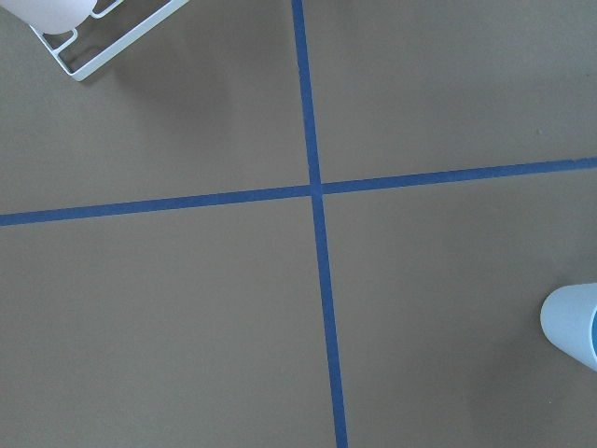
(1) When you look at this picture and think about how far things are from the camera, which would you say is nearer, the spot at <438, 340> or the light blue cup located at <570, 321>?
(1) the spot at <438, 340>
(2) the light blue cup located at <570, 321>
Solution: 2
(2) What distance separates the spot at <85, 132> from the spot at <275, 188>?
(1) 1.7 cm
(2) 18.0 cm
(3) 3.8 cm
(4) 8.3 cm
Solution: 2
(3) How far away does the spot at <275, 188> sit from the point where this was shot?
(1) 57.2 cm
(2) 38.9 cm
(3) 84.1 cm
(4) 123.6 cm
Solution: 2
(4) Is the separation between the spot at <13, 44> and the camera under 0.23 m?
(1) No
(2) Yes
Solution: 1
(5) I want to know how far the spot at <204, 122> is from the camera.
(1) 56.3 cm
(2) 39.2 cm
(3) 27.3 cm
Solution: 2
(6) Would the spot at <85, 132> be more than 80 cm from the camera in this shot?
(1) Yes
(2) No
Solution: 2
